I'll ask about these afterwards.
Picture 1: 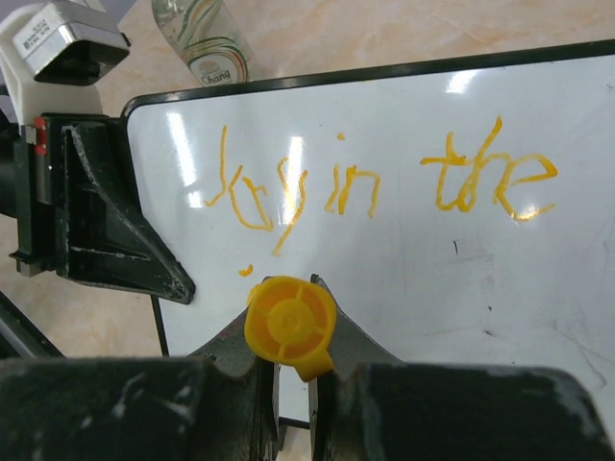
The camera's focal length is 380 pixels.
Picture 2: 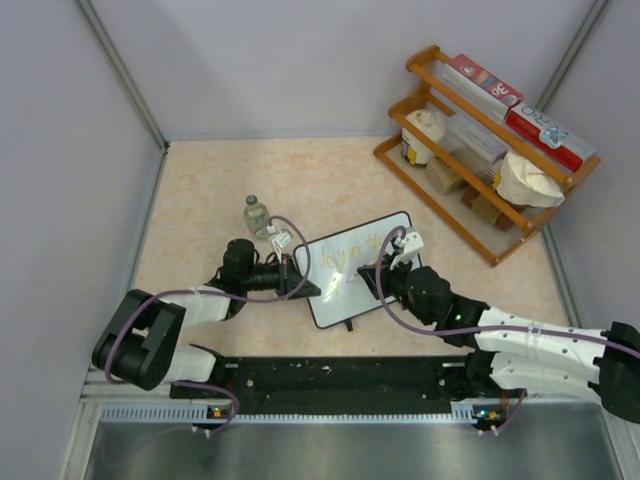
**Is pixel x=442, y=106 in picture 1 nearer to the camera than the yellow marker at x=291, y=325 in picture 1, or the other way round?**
the yellow marker at x=291, y=325 in picture 1

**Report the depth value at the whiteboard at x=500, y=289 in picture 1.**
17.7 cm

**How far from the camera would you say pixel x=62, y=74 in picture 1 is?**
21.2 cm

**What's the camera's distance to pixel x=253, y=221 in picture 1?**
21.2 cm

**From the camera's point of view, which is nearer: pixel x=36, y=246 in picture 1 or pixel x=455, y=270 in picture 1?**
pixel x=455, y=270 in picture 1

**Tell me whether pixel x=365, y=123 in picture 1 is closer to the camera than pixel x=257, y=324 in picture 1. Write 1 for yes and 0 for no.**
0

